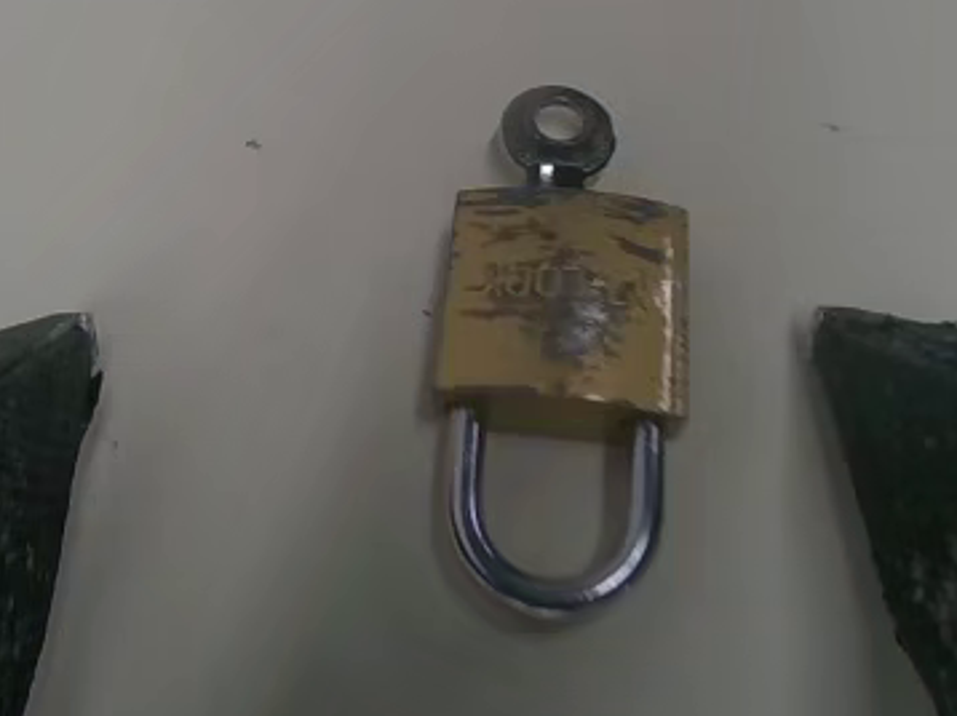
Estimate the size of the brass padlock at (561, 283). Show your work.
True size ≈ 5.2 cm
Opposite edges: (561, 89), (561, 613)
Apparent size = 613 − 89 = 524 px
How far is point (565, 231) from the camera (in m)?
0.097
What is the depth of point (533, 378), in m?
0.090
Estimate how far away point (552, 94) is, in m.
0.110
